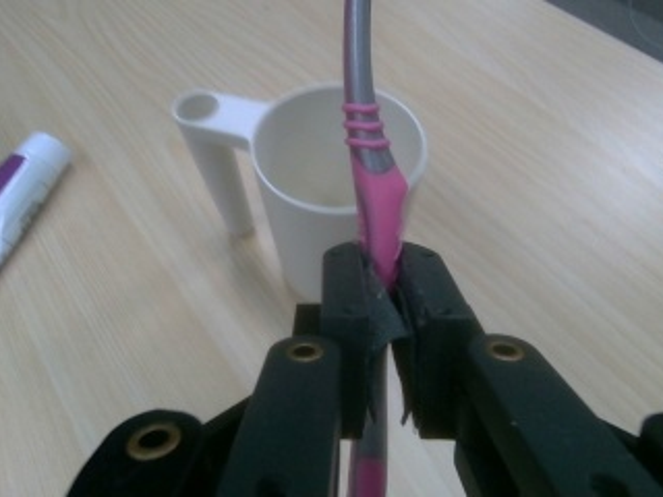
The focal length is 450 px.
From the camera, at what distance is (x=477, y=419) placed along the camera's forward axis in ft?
0.22

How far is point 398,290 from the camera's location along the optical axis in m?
0.09

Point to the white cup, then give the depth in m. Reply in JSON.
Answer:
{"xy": [311, 208], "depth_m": 0.178}

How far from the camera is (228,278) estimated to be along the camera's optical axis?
0.884ft

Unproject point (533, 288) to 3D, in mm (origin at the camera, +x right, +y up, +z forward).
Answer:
(119, -24, 262)

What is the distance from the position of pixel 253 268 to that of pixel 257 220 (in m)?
0.03

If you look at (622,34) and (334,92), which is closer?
(334,92)

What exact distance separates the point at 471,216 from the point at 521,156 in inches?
2.61

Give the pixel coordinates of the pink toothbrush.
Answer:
[373, 195]

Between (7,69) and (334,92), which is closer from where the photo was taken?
(334,92)

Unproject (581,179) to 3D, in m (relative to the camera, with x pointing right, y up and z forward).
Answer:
(0.170, 0.047, 0.303)

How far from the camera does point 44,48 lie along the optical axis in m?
0.39

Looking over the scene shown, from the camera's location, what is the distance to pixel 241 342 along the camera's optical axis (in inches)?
9.83

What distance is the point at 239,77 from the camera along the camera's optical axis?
0.36 meters

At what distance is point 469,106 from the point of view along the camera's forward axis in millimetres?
341

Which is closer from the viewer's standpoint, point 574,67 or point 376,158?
point 376,158

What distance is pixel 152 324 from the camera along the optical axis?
0.840 ft

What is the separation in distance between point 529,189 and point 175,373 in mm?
248

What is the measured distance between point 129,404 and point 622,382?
25.9 cm
